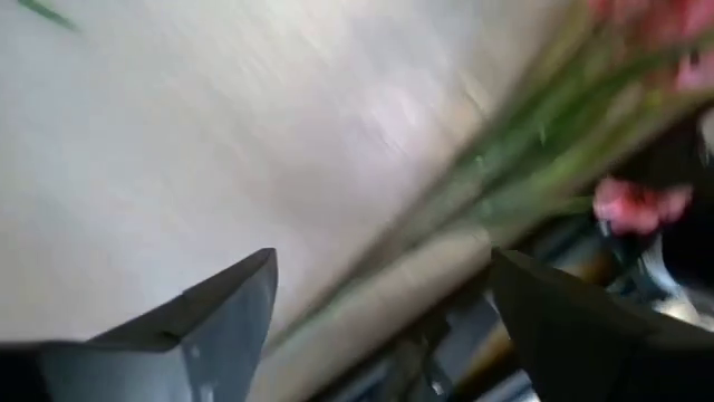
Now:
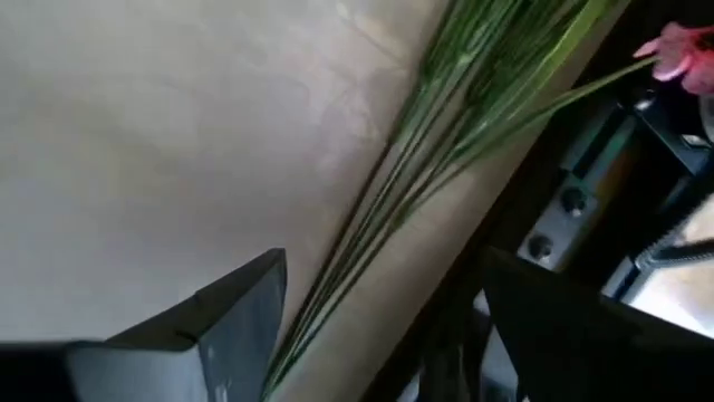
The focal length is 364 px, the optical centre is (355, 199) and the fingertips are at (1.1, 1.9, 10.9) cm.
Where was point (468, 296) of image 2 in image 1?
[445, 312]
